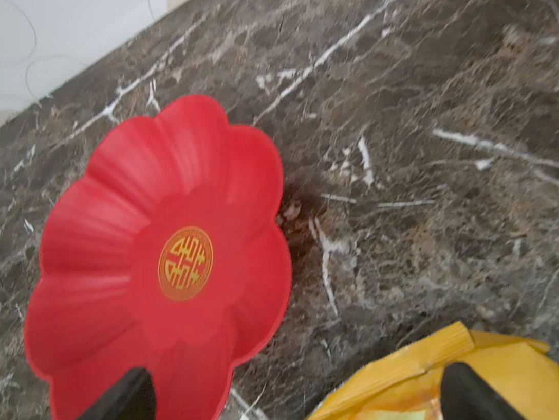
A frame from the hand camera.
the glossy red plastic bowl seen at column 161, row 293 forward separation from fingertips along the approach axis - 173 mm
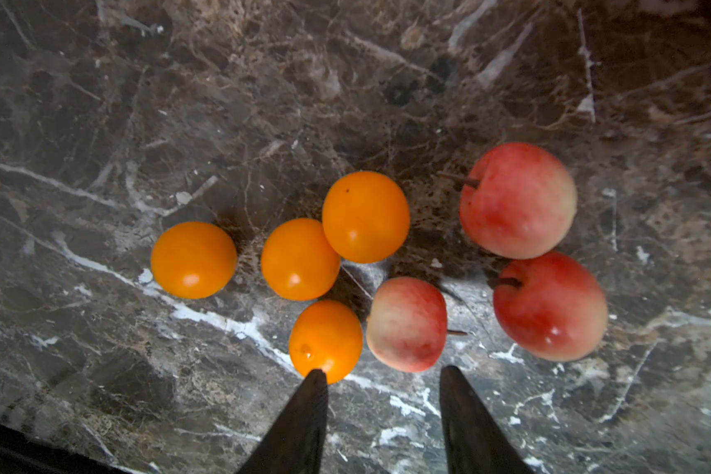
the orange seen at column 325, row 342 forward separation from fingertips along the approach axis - 20 mm
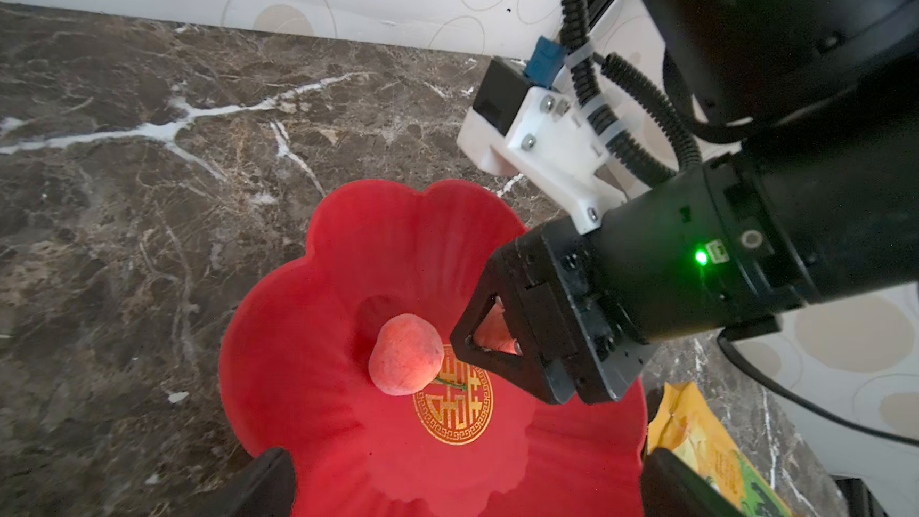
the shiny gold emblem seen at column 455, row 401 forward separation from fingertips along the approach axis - 108 mm
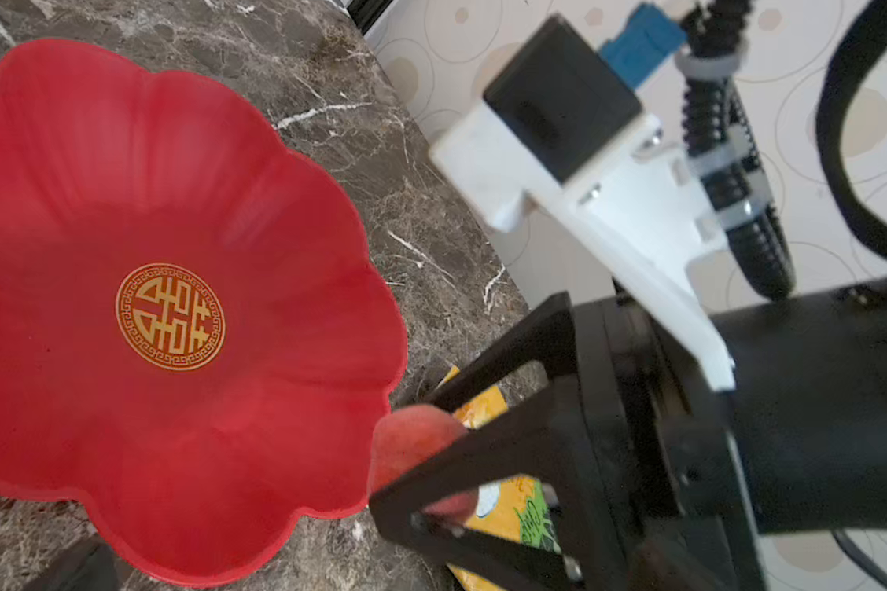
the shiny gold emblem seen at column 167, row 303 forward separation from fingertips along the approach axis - 185 mm
